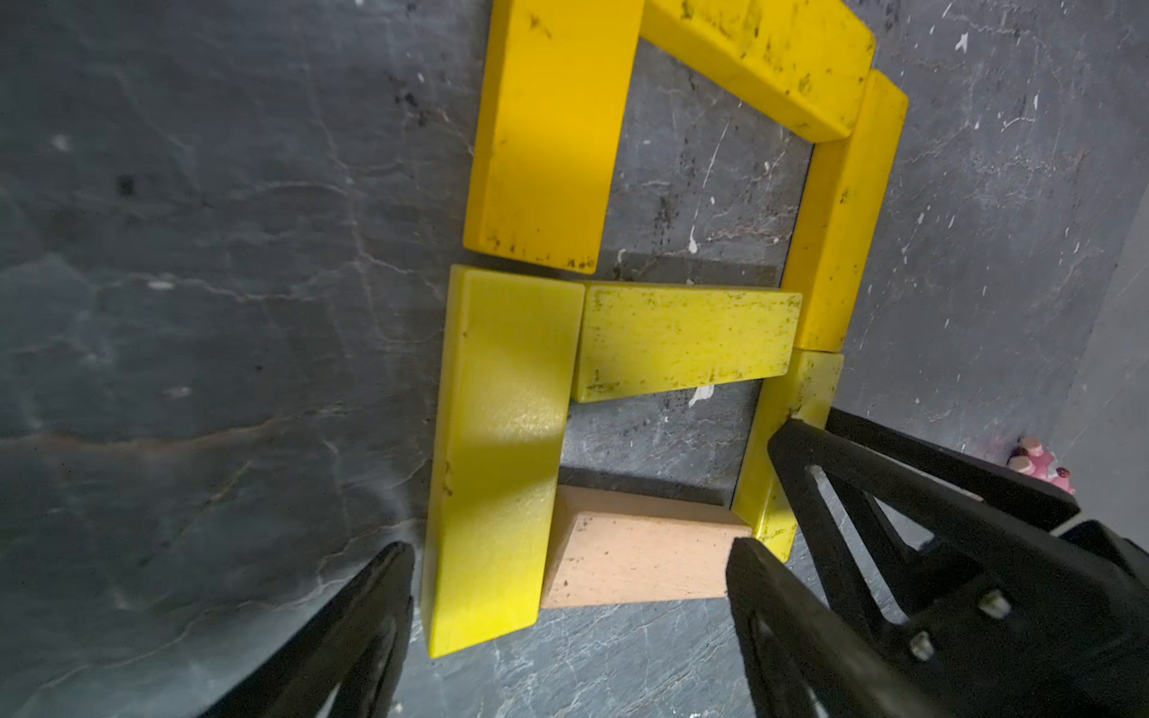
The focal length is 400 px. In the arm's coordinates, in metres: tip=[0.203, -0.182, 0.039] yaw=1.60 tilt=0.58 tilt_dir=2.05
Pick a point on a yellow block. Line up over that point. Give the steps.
Yellow block: at (512, 318)
Going straight down, the gripper lands at: (547, 536)
Error right in the image ≈ -0.007 m
Error up in the image ≈ 0.056 m
Image right, in the arm's axes = (cos(yaw), sin(yaw)) = (cos(1.60), sin(1.60)) = (-0.029, 1.000)
Image up, in the arm's axes = (-sin(yaw), cos(yaw)) = (-1.000, -0.029)
Move = error right × image right + error up × image up = -0.007 × (-0.029, 1.000) + 0.056 × (-1.000, -0.029) = (-0.056, -0.009) m
Goal = tip + move = (0.203, -0.182) + (-0.056, -0.009) = (0.147, -0.191) m
Distance to move = √((-0.056)² + (-0.009)²) = 0.057 m
Already lined up (within 0.02 m)? 0.057 ≥ 0.02, so no
